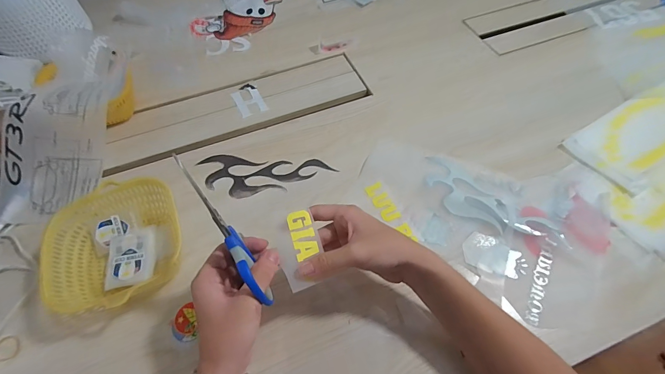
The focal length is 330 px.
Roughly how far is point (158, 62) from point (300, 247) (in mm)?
613

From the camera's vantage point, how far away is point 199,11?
867 millimetres

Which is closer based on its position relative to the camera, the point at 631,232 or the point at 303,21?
the point at 631,232

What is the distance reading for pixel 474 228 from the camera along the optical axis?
49.1 centimetres

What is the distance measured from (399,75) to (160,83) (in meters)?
0.509

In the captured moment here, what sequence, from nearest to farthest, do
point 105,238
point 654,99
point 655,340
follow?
point 105,238 → point 654,99 → point 655,340

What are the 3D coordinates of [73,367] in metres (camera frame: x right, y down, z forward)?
(-0.329, 0.230, 0.416)

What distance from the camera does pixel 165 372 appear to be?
15.84 inches

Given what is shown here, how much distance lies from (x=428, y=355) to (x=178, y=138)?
0.544 metres

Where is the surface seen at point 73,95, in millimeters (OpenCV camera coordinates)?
(-456, -161, 577)

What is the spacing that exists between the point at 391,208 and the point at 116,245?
0.411 metres

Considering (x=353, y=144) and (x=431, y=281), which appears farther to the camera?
(x=353, y=144)

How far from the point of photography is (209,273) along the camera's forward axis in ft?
1.137

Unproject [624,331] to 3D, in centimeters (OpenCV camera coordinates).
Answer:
(38.0, 18.8, 42.7)

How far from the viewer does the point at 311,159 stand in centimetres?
57.8

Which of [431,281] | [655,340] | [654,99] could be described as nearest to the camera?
[431,281]

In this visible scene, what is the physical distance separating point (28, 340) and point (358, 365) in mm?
433

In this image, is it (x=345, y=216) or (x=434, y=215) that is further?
(x=434, y=215)

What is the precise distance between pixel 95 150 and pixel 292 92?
37.1 cm

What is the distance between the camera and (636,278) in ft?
1.516

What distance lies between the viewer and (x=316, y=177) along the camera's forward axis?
0.557 metres

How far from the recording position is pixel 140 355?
0.415 m

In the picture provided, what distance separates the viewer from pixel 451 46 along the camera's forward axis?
0.746 m
